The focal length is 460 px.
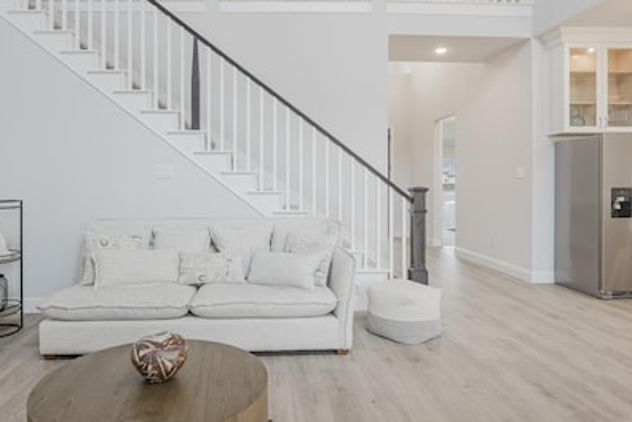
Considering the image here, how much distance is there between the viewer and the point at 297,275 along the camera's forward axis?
3.31 meters

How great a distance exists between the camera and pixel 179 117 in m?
4.15

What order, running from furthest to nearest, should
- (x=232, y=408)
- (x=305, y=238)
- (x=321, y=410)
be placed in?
(x=305, y=238) > (x=321, y=410) > (x=232, y=408)

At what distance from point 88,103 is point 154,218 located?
1185 mm

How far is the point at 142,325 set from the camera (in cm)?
298

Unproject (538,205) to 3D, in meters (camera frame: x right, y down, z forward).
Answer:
(2.48, -0.08, 5.52)

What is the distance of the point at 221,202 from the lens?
4042 mm

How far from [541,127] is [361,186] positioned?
2242 millimetres

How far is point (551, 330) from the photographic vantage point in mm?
3903

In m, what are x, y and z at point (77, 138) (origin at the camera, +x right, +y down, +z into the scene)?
(-2.13, -0.64, 3.88)

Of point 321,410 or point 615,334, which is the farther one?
point 615,334

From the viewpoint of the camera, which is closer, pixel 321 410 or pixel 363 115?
pixel 321 410

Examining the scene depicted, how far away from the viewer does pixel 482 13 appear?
5.34 metres

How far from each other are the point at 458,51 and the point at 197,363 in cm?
534

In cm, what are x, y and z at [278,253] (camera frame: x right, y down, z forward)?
(-29, 31, 346)

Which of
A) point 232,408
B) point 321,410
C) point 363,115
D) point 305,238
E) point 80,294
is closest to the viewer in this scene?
point 232,408

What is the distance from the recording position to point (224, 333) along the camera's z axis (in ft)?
10.0

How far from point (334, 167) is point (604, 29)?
323 centimetres

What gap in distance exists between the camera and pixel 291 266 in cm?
333

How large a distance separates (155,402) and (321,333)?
1.58 m

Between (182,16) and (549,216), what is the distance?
15.5ft

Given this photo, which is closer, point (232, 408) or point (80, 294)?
point (232, 408)

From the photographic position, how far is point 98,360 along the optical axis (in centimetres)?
208
